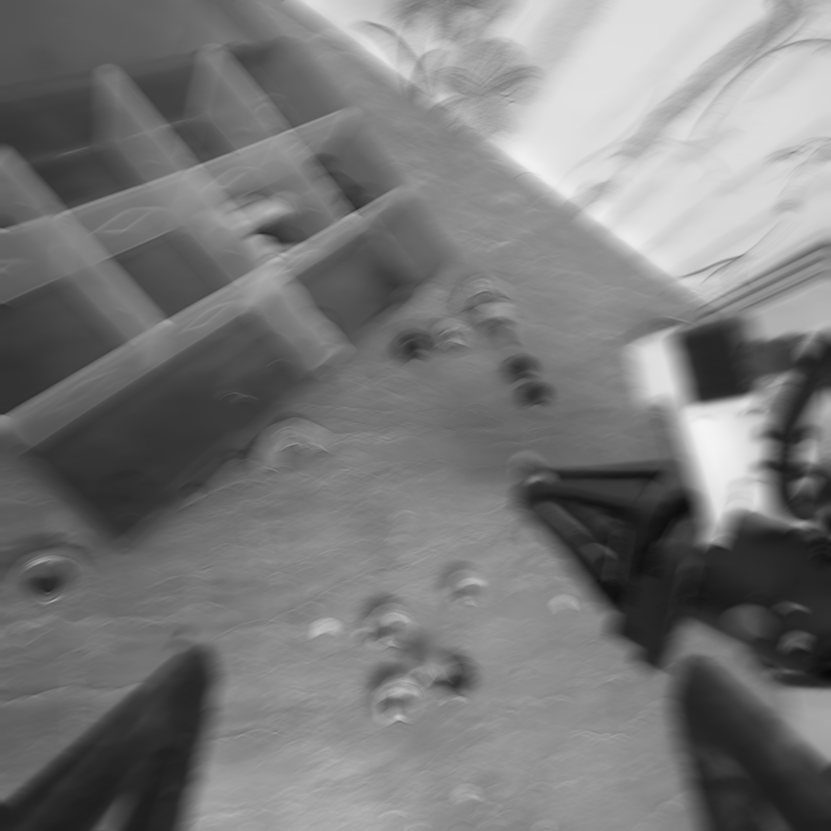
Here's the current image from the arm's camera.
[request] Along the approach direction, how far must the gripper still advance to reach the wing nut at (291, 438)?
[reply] around 0.193 meters
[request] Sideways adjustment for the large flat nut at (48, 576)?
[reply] 0.183 meters left
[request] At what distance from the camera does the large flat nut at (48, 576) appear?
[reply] around 0.217 meters
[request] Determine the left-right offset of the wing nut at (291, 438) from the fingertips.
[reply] 0.092 meters left
